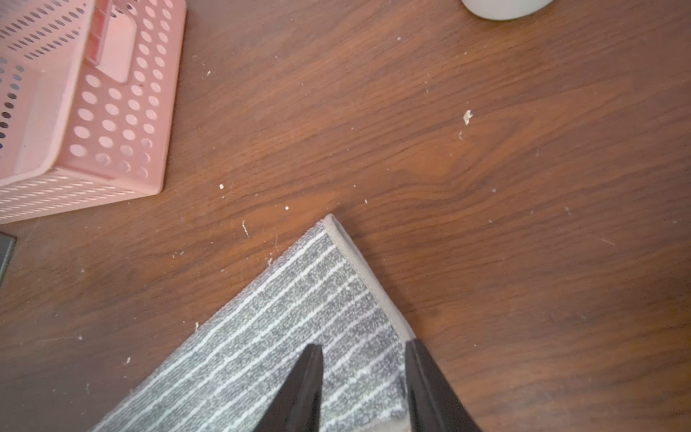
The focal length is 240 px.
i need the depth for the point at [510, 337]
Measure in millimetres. Somewhere near 145 millimetres.
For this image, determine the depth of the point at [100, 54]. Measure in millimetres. 213 millimetres, roughly.
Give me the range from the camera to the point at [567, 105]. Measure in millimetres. The camera is 158 millimetres from the point at [567, 105].
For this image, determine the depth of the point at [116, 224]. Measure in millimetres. Its depth is about 282 millimetres.
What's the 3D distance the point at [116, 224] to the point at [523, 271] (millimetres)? I get 405 millimetres.
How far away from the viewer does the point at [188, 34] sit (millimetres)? Its depth is about 307 millimetres.
